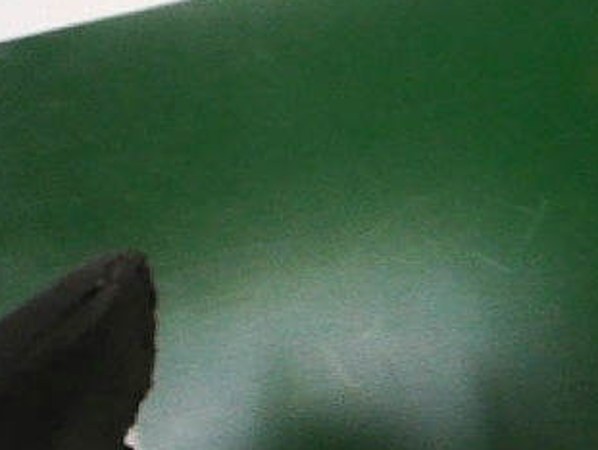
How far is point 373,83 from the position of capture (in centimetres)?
25.6

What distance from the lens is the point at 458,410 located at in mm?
237

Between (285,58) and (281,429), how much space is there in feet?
0.316

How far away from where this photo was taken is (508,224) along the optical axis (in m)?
0.245

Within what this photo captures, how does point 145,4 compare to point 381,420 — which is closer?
point 381,420

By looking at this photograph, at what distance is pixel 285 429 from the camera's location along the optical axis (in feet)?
0.785

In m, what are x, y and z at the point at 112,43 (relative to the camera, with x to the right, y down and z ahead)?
(-0.051, -0.050, 0.264)

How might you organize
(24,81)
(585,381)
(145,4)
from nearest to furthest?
(585,381) → (24,81) → (145,4)

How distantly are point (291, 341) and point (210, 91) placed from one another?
7.0cm

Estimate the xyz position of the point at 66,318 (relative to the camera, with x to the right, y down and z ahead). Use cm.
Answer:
(-2.3, 0.9, 10.2)

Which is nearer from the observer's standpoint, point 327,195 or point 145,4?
point 327,195

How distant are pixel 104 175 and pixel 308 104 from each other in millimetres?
56

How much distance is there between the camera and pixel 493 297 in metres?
0.241

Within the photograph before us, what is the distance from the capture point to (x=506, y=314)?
24.0 centimetres

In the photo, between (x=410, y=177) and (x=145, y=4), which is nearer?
(x=410, y=177)

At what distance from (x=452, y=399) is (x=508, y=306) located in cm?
2.7

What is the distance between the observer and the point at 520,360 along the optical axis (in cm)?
23.8

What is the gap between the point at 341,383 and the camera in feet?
0.789

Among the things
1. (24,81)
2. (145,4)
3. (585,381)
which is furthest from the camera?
(145,4)

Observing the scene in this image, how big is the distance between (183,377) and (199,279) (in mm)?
24

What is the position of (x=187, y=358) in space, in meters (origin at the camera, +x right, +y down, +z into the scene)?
(-0.027, 0.032, 0.245)

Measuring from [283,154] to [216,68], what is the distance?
1.23 inches

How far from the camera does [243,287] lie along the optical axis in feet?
0.810
